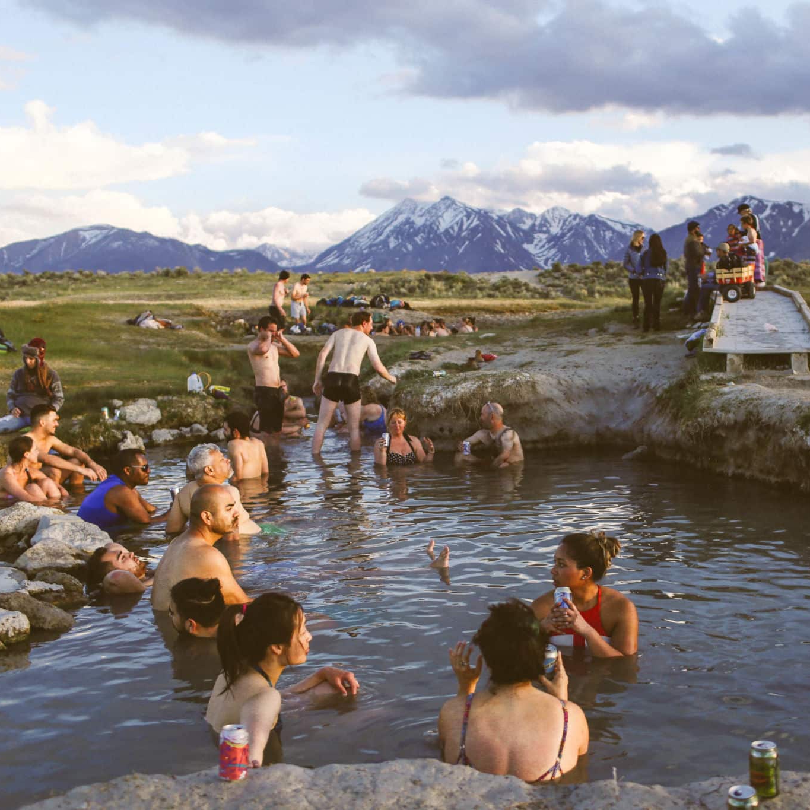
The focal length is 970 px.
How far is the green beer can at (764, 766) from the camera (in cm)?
408.2
